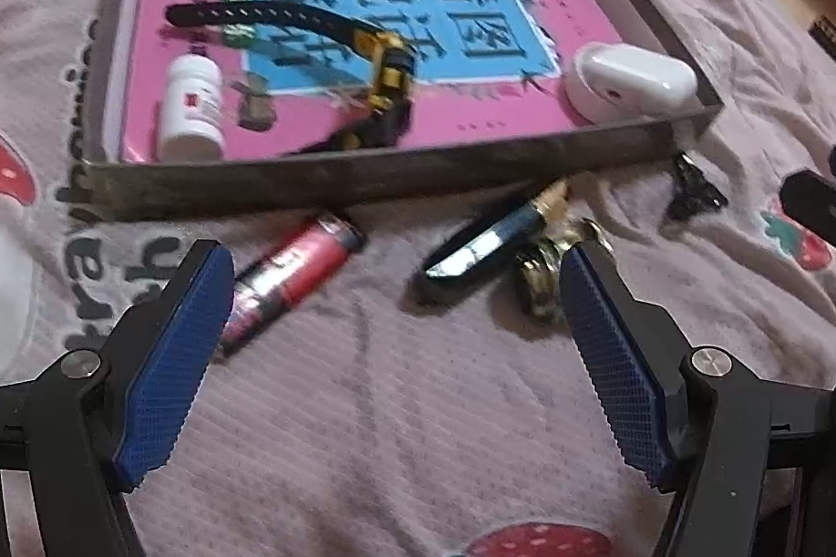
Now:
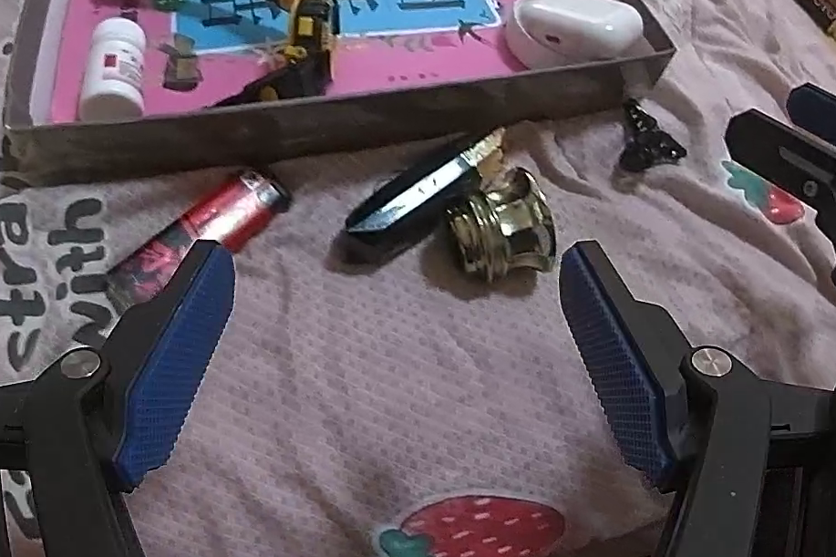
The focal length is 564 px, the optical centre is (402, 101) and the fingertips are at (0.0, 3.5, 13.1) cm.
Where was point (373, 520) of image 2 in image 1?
[441, 546]
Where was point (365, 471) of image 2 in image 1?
[436, 501]
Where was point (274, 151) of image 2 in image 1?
[350, 195]
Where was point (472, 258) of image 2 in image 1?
[541, 302]
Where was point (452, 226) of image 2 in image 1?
[523, 272]
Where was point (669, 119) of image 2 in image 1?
[713, 171]
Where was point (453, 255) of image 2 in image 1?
[520, 299]
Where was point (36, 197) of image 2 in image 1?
[111, 232]
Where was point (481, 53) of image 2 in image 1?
[544, 103]
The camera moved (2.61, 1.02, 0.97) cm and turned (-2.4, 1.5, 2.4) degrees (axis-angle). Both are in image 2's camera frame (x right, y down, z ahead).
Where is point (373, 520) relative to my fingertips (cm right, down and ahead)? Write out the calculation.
Match in image 1: (441, 546)
Lens distortion: too large to triangulate
Depth by eye ≈ 15.4 cm
Right of the camera ≈ -1.0 cm
Down from the camera ≈ 14.4 cm
Offset = (right, down, depth) - fingertips = (-1.0, 14.4, 15.4) - (0.0, 3.5, 13.1) = (-1.0, 10.9, 2.3) cm
Between the fingers? no
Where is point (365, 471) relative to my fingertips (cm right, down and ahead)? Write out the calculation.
Match in image 1: (436, 501)
Lens distortion: too large to triangulate
Depth by eye ≈ 16.1 cm
Right of the camera ≈ -1.3 cm
Down from the camera ≈ 12.6 cm
Offset = (right, down, depth) - fingertips = (-1.3, 12.6, 16.1) - (0.0, 3.5, 13.1) = (-1.3, 9.1, 3.0) cm
Between the fingers? no
